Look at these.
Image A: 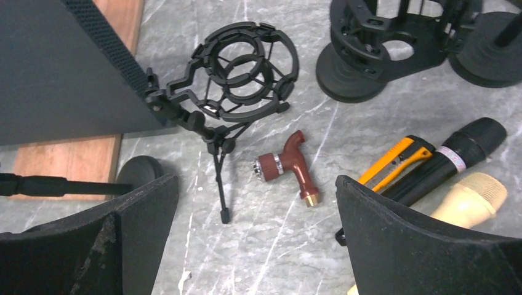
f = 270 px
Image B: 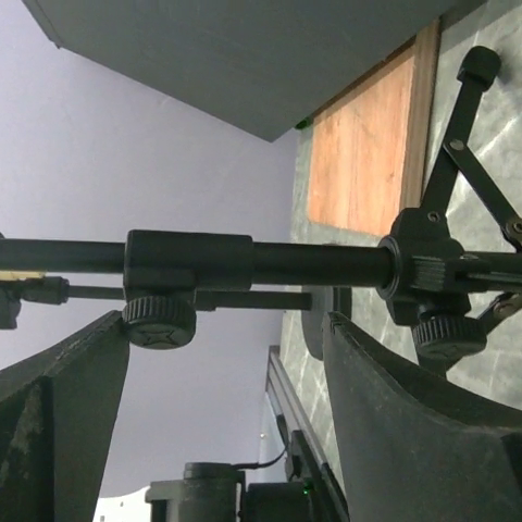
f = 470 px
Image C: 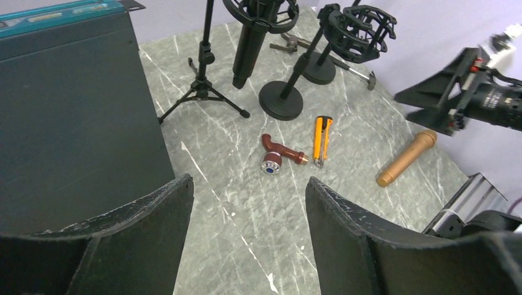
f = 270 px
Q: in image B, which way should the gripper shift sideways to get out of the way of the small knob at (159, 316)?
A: right
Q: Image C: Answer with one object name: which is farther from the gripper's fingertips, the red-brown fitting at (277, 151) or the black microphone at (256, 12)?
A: the red-brown fitting
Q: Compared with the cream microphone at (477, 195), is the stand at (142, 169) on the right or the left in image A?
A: left
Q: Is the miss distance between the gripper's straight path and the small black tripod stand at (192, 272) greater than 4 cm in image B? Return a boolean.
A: false
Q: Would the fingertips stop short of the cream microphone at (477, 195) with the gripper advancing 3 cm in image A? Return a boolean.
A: true
